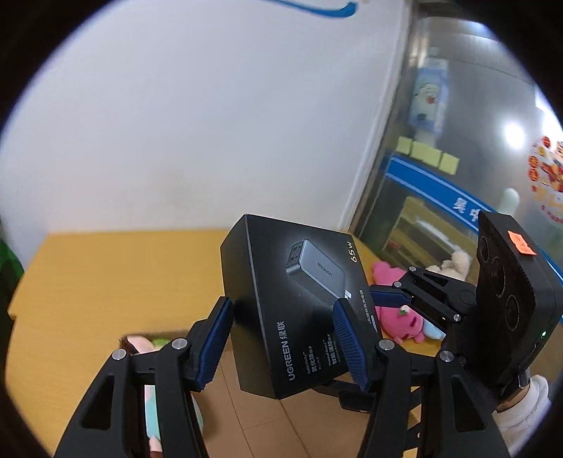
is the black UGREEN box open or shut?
It looks shut.

In terms of distance to the camera, which is greater: the open cardboard box at (x=260, y=409) or the pink plush at (x=397, y=313)?
The pink plush

depth of the white plush at (x=453, y=260)
55.8 cm

Tell me the distance from the viewpoint to pixel (x=402, y=117).
74.2 cm

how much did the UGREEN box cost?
can't tell from the photo

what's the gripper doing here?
holding a black box over a cardboard box

